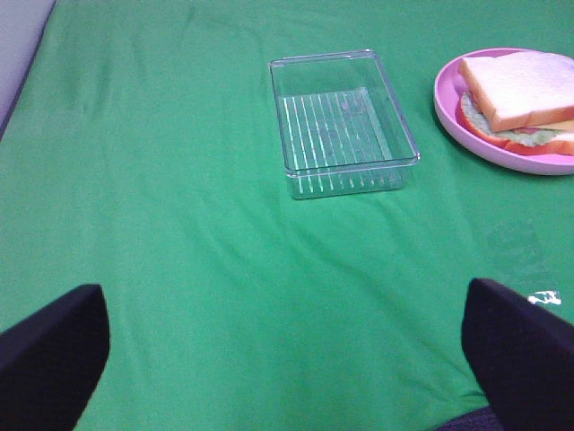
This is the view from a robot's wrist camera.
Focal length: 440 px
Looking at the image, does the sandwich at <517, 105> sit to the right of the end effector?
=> yep
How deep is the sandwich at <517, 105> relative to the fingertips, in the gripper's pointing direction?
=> about 36.6 centimeters
